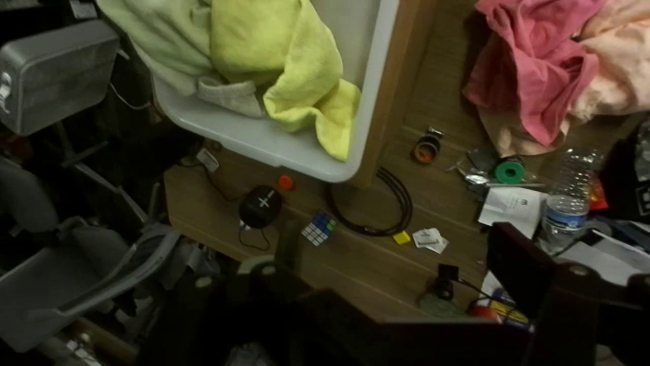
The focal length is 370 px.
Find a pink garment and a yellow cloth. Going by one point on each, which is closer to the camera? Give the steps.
Pink garment: at (535, 69), depth ≈ 50.4 cm
Yellow cloth: at (271, 39), depth ≈ 38.4 cm
Depths: 38.4 < 50.4
Answer: yellow cloth
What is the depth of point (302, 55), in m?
0.378
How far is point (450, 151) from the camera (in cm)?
73.0
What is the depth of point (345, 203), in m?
0.915
